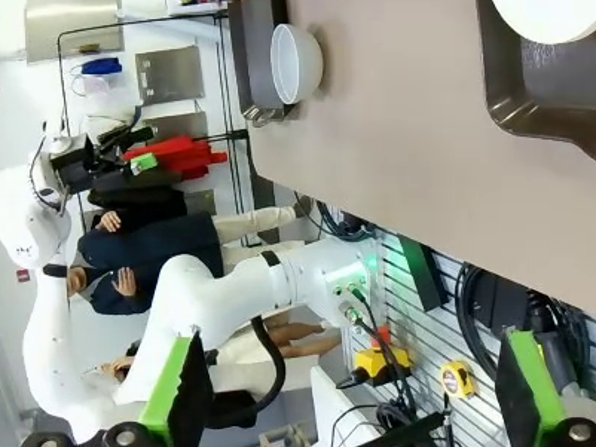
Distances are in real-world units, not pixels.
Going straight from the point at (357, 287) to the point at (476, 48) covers 0.658m.
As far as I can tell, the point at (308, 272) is 1.005m from the camera.
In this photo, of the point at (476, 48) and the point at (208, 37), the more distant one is the point at (208, 37).
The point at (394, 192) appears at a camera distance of 0.605m.
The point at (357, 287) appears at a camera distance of 1.017m.
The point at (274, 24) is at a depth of 0.797m.
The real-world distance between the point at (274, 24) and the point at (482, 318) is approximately 0.535m.
